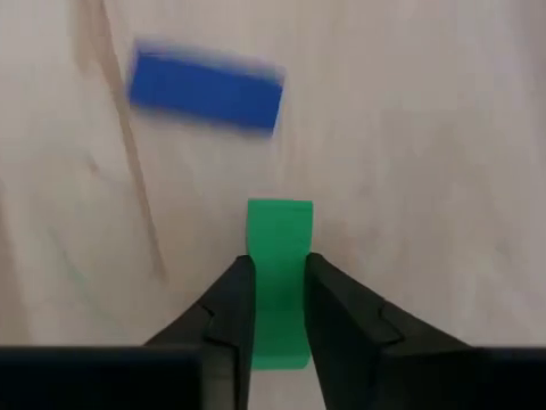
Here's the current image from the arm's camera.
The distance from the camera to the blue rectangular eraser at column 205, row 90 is 11.9 cm.
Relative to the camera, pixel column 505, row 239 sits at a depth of 13.3 cm.
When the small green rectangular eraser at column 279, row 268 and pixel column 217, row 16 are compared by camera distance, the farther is pixel column 217, row 16.
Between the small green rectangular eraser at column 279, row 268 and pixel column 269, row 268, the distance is 0.3 cm.
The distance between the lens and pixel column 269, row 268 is 10.1 cm.
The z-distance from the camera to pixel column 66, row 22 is 11.5 cm.
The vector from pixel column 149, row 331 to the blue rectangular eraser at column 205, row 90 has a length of 8.1 cm.
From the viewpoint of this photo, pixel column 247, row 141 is 12.2 cm away.
